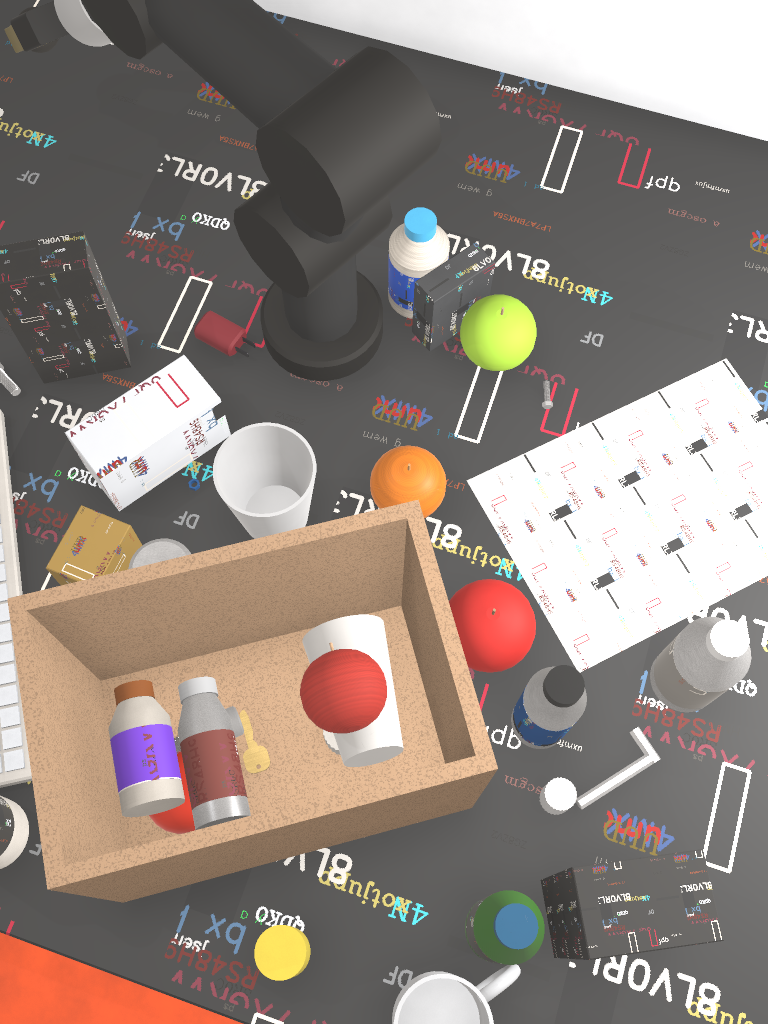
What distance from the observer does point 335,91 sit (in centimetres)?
75.4

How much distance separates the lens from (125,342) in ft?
3.526

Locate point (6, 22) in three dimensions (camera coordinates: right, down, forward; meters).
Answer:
(-0.435, -0.565, 1.249)

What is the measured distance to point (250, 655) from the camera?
3.180 feet

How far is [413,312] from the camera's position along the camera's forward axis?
3.485 ft

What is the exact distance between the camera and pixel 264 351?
3.572ft

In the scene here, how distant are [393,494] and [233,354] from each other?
24.0 cm

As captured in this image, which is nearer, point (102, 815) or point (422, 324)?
point (102, 815)

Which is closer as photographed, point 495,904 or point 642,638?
point 495,904

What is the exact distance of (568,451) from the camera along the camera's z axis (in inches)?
41.28

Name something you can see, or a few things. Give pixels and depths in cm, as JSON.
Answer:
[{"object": "charger", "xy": [221, 334], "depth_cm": 107.2}]

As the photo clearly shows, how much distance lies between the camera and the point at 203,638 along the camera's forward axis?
924mm

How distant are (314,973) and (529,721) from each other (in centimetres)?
26.8

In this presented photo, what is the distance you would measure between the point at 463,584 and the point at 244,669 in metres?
0.213

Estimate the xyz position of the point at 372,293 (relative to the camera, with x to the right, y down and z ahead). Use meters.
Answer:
(-0.011, -0.217, 1.074)

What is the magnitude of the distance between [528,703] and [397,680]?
14.8 centimetres

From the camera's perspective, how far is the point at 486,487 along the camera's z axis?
3.393 ft
